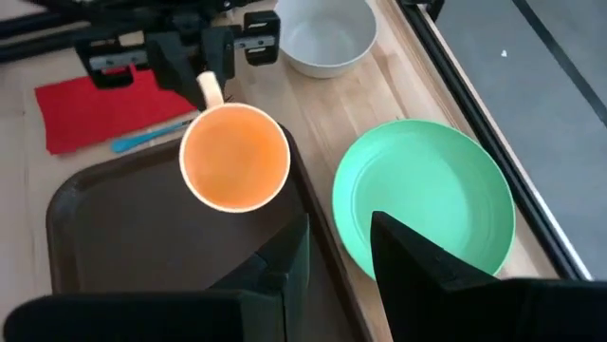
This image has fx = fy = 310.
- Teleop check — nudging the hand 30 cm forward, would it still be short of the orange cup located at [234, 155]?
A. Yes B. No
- B
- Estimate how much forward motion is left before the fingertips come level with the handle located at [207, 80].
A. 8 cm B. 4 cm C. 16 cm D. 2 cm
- C
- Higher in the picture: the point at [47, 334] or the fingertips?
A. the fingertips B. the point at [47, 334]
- A
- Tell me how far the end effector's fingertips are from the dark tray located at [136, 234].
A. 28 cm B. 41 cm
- B
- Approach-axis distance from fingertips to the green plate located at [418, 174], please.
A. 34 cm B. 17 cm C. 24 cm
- A
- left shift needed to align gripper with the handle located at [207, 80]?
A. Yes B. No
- A
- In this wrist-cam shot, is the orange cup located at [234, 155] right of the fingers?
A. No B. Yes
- A
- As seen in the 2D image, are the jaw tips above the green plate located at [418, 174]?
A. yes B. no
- B
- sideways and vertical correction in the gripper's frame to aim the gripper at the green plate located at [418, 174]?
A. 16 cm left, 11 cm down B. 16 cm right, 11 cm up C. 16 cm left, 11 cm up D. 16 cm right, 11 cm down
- D
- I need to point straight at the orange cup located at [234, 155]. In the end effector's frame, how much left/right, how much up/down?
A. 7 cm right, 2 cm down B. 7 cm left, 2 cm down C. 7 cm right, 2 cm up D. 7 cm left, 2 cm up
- B
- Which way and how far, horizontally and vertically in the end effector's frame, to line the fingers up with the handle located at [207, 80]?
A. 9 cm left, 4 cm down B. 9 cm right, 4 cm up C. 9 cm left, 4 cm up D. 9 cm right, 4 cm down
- C
